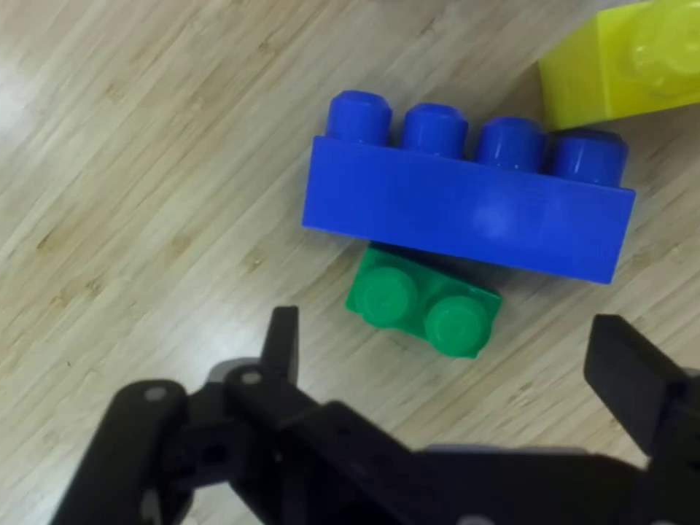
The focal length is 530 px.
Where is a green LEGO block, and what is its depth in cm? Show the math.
Location: (407, 297)
Endpoints: (355, 279), (490, 332)
Span in the image = sqrt((490 - 355)^2 + (332 - 279)^2) = 145 px
True span ≈ 5.8 cm
Depth = focal length * true span / span in the image = 530 * 5.8 / 145 = 21.2 cm
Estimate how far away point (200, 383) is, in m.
0.268
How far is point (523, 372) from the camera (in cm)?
25.0
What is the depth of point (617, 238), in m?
0.204
